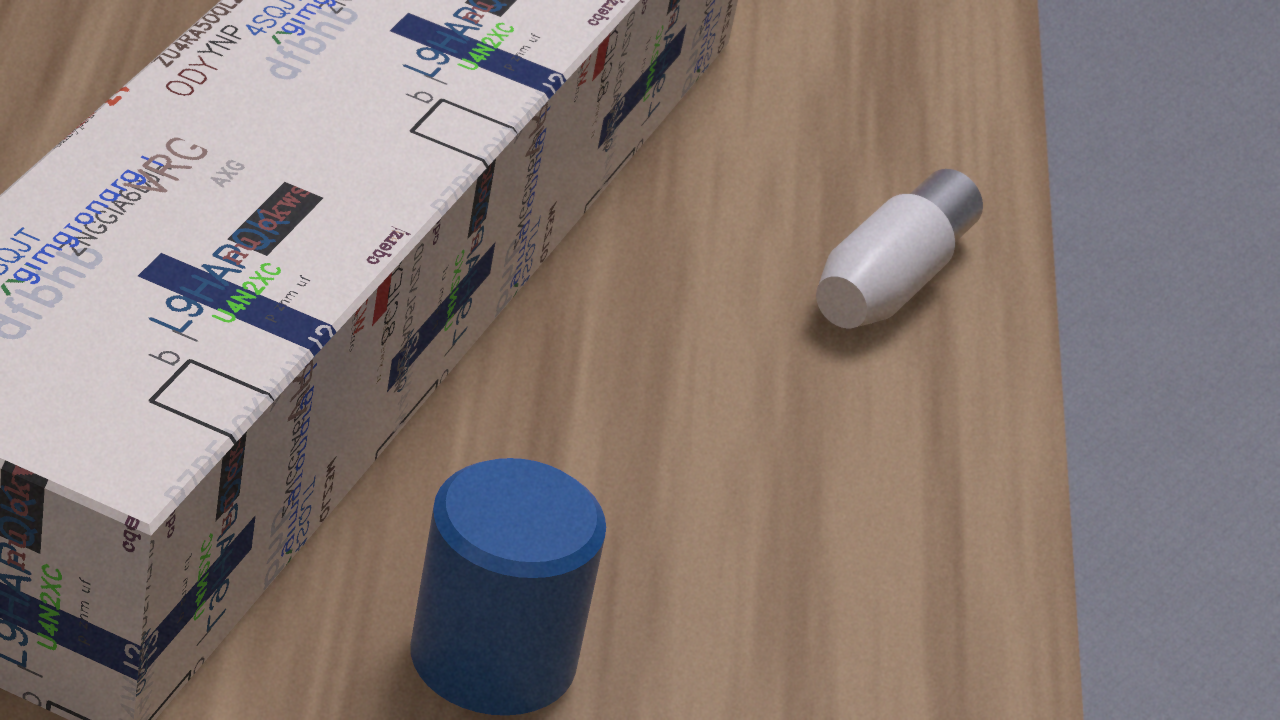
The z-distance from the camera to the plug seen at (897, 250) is 49 cm.
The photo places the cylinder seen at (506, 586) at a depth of 40 cm.
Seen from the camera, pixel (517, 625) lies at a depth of 40 cm.
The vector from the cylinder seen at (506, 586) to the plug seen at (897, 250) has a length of 11 cm.
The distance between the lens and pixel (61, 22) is 52 cm.
